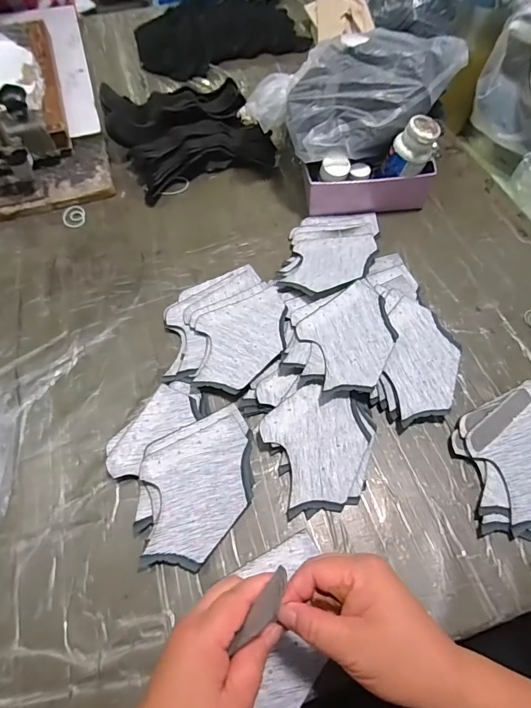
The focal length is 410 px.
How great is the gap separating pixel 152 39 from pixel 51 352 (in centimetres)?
64.6

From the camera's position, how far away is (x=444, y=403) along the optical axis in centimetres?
42.5

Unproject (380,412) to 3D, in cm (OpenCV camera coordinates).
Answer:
(12.2, 6.2, 43.7)

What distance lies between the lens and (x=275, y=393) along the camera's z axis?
441 millimetres

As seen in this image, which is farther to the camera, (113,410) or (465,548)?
(113,410)

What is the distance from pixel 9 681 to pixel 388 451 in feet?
1.23

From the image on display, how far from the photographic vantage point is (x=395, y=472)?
40.9 cm

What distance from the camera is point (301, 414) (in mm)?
428

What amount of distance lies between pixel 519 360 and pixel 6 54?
3.169ft

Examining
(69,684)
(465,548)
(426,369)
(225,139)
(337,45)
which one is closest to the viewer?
(69,684)

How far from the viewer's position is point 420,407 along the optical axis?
426 millimetres

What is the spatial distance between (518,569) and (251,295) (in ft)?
1.25

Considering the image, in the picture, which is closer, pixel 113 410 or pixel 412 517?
pixel 412 517

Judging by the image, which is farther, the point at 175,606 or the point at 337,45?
the point at 337,45

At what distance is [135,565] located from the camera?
371 millimetres

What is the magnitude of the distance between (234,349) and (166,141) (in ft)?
1.25

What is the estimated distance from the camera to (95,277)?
1.788 ft

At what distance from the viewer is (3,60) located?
72.9 centimetres

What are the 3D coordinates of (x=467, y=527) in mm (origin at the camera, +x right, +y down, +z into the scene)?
(185, 159, 379)

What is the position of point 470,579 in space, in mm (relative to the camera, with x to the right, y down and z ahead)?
(177, 195, 357)

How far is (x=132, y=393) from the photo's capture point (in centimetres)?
46.2

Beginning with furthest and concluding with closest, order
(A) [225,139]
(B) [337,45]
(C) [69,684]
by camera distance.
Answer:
(A) [225,139]
(B) [337,45]
(C) [69,684]

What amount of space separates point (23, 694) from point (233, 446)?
251 mm
